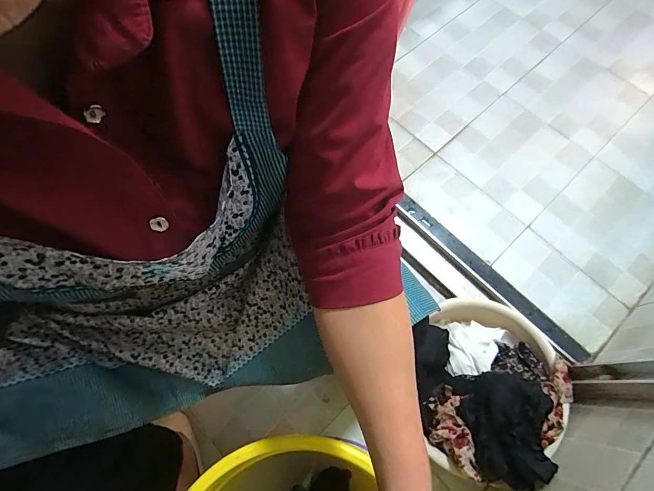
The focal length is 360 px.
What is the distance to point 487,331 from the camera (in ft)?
2.40

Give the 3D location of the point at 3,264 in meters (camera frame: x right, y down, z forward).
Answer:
(-0.196, 0.012, 0.216)

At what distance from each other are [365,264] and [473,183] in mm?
766

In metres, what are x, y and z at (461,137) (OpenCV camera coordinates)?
(0.385, -0.311, 1.021)

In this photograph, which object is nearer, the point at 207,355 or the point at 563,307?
the point at 207,355

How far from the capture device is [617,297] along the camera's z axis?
84.8 centimetres

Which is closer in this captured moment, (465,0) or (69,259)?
(69,259)

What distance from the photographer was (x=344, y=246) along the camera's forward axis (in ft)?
0.94

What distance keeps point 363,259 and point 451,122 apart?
911 millimetres

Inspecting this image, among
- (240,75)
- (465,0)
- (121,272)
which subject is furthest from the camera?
(465,0)

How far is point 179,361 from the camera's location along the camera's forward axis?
0.43 meters

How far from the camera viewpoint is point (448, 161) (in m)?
0.98

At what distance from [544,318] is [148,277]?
846 millimetres

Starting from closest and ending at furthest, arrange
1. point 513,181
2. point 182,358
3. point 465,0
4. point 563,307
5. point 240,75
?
point 240,75 < point 182,358 < point 563,307 < point 513,181 < point 465,0

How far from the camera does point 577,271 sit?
861 millimetres

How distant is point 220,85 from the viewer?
212 millimetres

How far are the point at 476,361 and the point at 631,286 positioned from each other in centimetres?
48.1

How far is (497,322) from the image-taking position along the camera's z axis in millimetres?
774

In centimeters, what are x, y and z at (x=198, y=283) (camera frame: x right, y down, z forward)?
(-14.0, 4.2, 38.7)

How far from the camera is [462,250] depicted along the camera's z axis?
880mm

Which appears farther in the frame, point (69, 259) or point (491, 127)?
point (491, 127)

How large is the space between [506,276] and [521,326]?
0.15 m

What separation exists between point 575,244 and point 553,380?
385 mm
